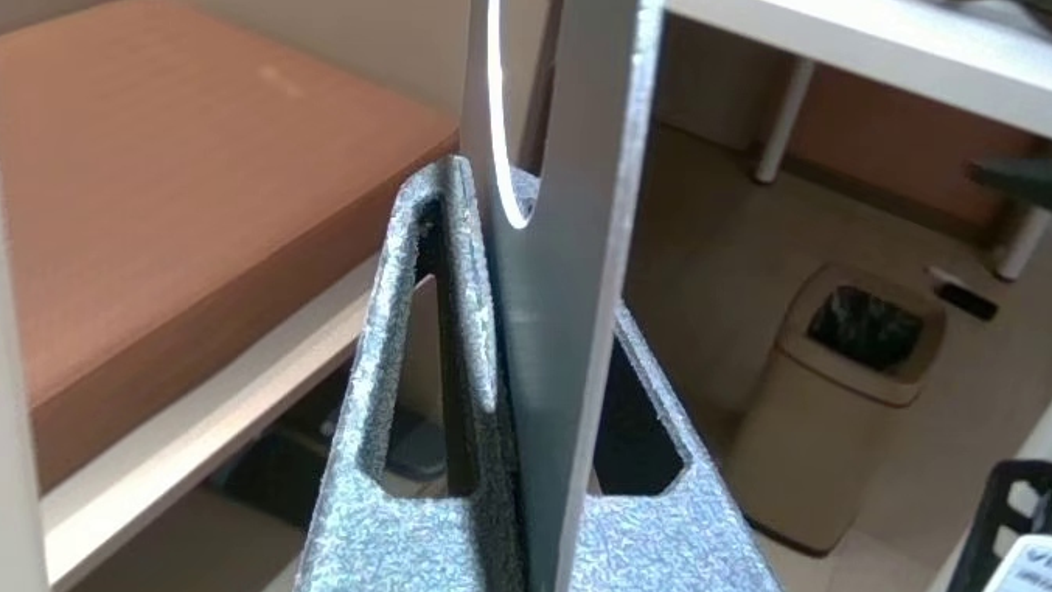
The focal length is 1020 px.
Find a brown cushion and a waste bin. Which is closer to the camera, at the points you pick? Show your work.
Brown cushion: at (210, 160), depth ≈ 86.3 cm
Waste bin: at (866, 323), depth ≈ 122.1 cm
Compare the depths: 86.3 < 122.1
Answer: brown cushion
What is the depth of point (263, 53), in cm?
105.8
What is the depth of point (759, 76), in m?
1.935
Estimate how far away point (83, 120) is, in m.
0.887
